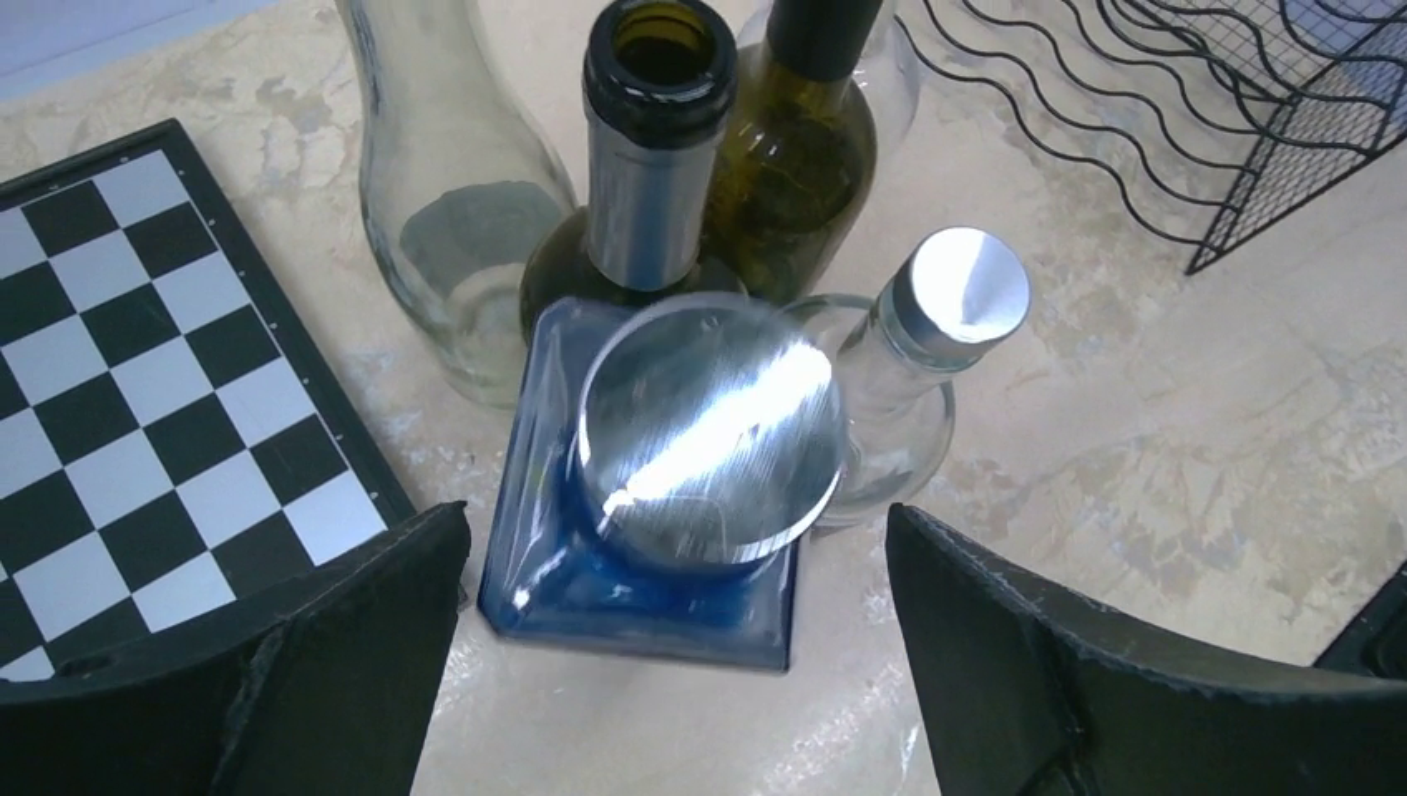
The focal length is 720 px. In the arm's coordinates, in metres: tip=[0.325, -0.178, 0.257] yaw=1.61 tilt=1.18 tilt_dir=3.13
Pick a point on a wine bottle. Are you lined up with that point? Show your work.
Wine bottle: pixel (618, 257)
Going straight down, the gripper lands at: (640, 602)
Gap right in the image ~ -0.014 m
Gap up in the image ~ 0.065 m
Image right, in the arm's axes = (cos(yaw), sin(yaw)) = (cos(1.61), sin(1.61)) = (-0.039, 0.999)
Image up, in the arm's axes = (-sin(yaw), cos(yaw)) = (-0.999, -0.039)
Move = gap right * image right + gap up * image up = -0.014 * (-0.039, 0.999) + 0.065 * (-0.999, -0.039) = (-0.064, -0.017) m
New position = tip + move = (0.325, -0.178) + (-0.064, -0.017) = (0.261, -0.195) m
Length of the move = sqrt((-0.064)**2 + (-0.017)**2) = 0.066 m
Lined up (within 0.02 m)? 0.066 >= 0.02, so no
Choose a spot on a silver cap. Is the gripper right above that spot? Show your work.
Silver cap: pixel (959, 286)
Going straight down, the gripper lands at: (640, 602)
Gap right in the image ~ 0.070 m
Gap up in the image ~ 0.061 m
Image right, in the arm's axes = (cos(yaw), sin(yaw)) = (cos(1.61), sin(1.61)) = (-0.039, 0.999)
Image up, in the arm's axes = (-sin(yaw), cos(yaw)) = (-0.999, -0.039)
Move = gap right * image right + gap up * image up = 0.070 * (-0.039, 0.999) + 0.061 * (-0.999, -0.039) = (-0.064, 0.068) m
New position = tip + move = (0.325, -0.178) + (-0.064, 0.068) = (0.261, -0.110) m
Length of the move = sqrt((-0.064)**2 + 0.068**2) = 0.093 m
Lined up (within 0.02 m)? 0.093 >= 0.02, so no
